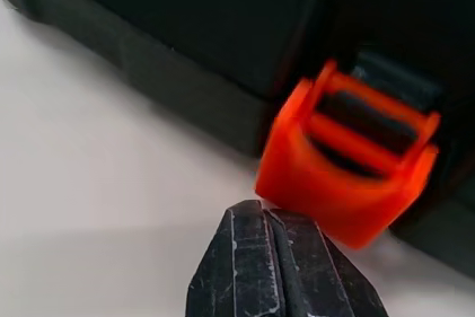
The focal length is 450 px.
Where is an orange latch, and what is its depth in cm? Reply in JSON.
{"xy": [346, 152], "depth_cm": 8.6}
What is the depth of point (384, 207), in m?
0.084
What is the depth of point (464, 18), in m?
0.071
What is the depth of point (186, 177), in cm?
11.4
